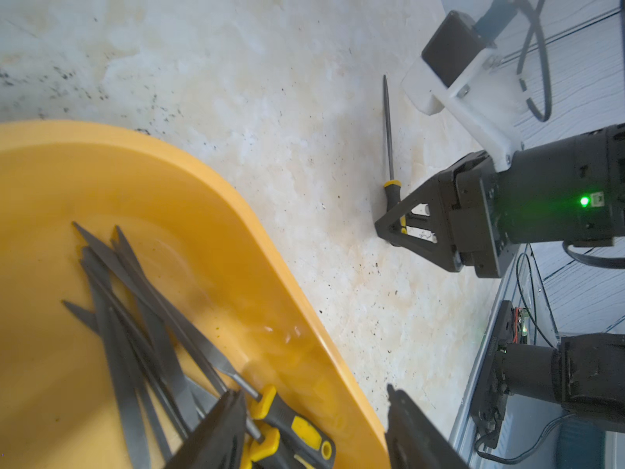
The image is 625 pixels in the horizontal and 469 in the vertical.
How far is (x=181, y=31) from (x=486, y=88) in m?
0.18

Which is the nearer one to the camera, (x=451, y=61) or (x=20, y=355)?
(x=20, y=355)

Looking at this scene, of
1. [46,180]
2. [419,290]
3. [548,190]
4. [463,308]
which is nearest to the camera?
[46,180]

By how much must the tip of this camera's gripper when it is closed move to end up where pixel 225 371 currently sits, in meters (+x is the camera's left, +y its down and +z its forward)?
(0.042, 0.012, 0.038)

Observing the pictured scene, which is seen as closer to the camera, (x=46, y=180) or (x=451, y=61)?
(x=46, y=180)

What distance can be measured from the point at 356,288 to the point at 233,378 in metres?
0.12

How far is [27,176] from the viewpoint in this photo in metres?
0.07

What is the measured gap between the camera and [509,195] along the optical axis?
0.506 ft

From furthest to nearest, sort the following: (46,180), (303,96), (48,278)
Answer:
(303,96) → (48,278) → (46,180)

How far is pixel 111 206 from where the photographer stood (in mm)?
105

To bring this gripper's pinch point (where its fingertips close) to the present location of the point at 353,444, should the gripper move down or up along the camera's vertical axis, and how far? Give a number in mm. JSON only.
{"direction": "down", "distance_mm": 48}

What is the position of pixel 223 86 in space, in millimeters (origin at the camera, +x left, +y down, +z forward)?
(57, -88, 168)

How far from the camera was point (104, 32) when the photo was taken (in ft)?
0.42

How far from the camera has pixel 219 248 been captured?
11.2 centimetres

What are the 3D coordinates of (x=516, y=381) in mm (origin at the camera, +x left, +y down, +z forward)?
(-260, 175, 336)

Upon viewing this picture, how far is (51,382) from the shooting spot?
9.4 centimetres

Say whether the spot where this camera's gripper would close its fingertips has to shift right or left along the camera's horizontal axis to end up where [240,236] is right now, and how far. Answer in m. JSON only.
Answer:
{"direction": "left", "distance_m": 0.024}

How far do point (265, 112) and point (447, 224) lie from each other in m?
0.14

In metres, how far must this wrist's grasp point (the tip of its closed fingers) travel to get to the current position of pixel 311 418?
0.07

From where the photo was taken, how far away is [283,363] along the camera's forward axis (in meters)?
0.13

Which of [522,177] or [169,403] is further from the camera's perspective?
[522,177]

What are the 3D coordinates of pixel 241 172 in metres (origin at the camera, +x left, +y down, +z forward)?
(0.045, -0.036, 0.167)

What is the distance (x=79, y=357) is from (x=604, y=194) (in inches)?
9.58

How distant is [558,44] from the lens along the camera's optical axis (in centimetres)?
43.7

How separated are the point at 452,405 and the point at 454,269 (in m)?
0.21

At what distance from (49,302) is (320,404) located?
125 mm

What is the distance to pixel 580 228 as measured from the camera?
0.14 metres
